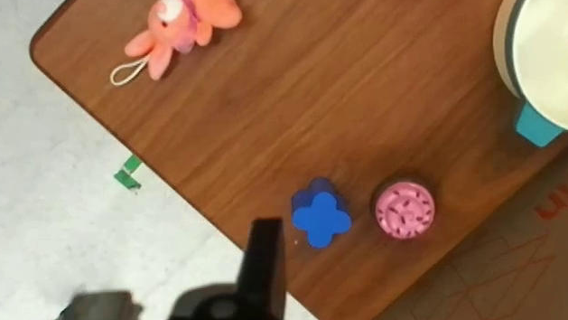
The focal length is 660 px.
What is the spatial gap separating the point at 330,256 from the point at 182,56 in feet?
0.634

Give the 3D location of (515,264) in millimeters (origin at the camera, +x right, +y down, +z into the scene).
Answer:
(180, 81, 502)

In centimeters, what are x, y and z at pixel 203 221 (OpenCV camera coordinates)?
(-15.3, 12.0, 129.7)

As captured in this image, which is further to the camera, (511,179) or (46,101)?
(46,101)

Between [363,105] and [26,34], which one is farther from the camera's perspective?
[26,34]

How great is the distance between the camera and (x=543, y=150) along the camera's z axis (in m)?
0.502

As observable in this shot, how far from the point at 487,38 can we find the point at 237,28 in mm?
184

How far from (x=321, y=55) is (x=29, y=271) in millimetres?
1021

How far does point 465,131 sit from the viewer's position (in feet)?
1.645

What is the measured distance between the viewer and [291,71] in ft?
1.609

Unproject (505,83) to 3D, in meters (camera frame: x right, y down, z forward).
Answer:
(0.164, -0.057, 0.478)

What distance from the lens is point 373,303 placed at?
543mm

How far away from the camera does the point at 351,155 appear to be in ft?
1.669

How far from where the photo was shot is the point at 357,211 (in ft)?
1.710

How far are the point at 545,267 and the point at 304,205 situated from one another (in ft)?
0.608

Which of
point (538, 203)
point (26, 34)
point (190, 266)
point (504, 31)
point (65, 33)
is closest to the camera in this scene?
point (504, 31)

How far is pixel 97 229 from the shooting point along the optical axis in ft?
4.261

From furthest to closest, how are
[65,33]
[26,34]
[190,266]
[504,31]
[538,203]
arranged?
1. [190,266]
2. [26,34]
3. [538,203]
4. [65,33]
5. [504,31]

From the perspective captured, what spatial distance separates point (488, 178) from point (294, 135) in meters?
0.156

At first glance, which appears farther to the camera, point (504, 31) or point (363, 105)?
point (363, 105)

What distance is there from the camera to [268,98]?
0.496m

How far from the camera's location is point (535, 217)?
518 millimetres

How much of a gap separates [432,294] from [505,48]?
222 millimetres
